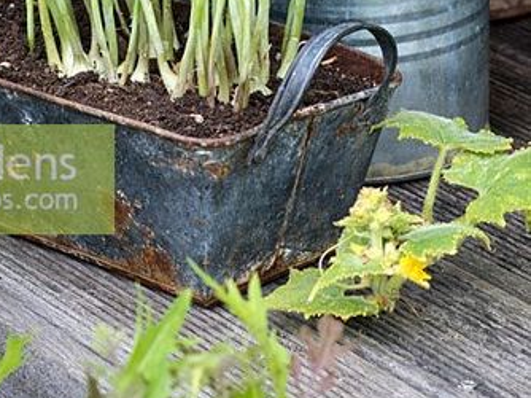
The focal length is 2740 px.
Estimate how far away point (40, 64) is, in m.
1.44
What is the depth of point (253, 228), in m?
1.36
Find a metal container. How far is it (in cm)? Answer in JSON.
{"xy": [162, 167], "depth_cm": 133.9}
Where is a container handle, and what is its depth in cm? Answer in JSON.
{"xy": [307, 74], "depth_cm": 131.7}
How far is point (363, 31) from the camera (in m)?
1.47
